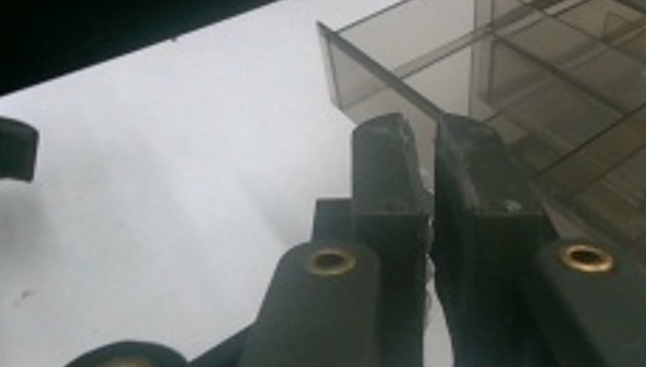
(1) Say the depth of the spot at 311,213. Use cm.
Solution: 26.6 cm
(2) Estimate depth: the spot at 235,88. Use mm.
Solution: 341 mm
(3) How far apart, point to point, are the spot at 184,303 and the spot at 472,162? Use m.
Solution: 0.175 m
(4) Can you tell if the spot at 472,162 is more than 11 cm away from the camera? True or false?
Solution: False
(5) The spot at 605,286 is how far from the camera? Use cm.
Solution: 6.5 cm
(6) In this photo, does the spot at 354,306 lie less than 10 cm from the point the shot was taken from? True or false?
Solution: True
